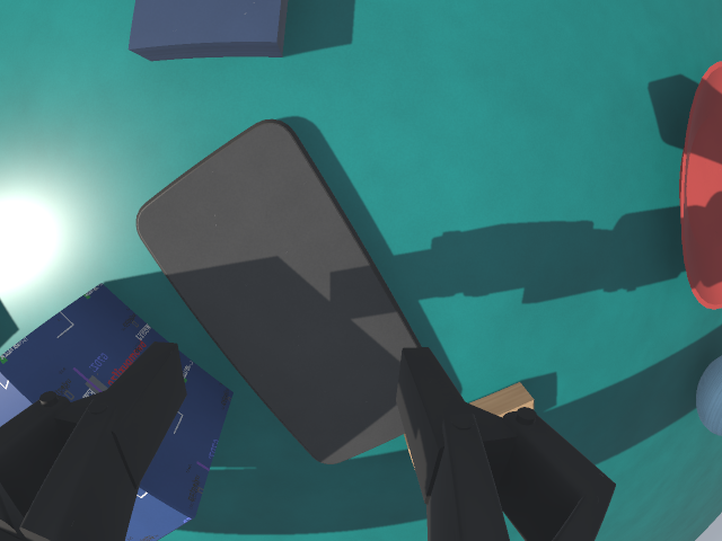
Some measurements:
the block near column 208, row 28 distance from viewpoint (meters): 0.098
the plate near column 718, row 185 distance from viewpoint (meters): 0.157
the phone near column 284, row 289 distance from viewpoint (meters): 0.141
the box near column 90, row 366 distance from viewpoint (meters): 0.103
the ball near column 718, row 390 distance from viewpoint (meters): 0.177
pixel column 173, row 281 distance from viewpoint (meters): 0.135
